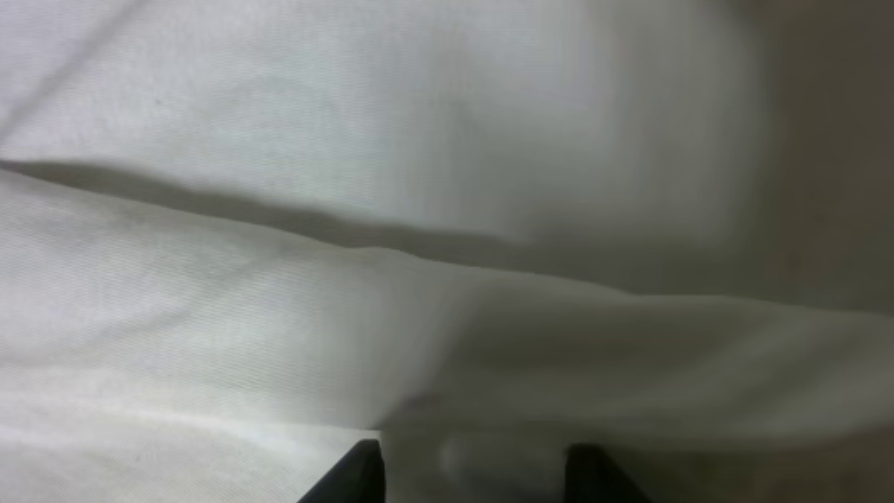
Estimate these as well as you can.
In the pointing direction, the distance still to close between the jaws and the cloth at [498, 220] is 0.9 inches.
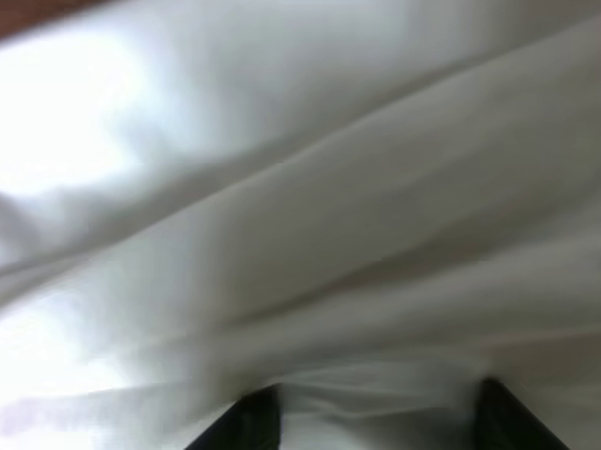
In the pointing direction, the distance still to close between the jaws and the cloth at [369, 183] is 0.7 inches.
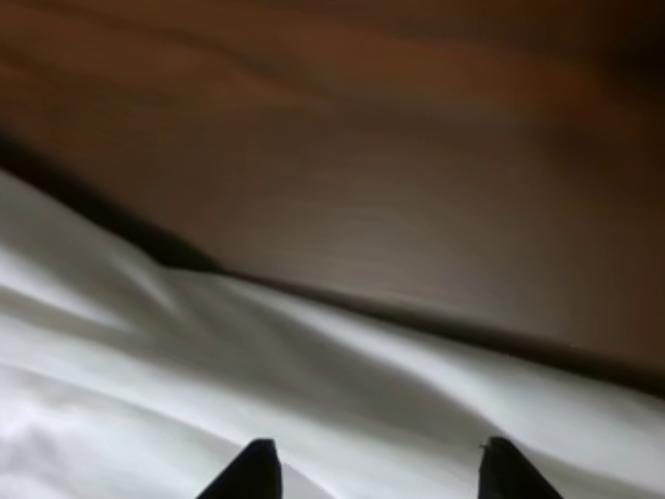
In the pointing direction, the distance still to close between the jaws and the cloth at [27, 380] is 4.5 inches.
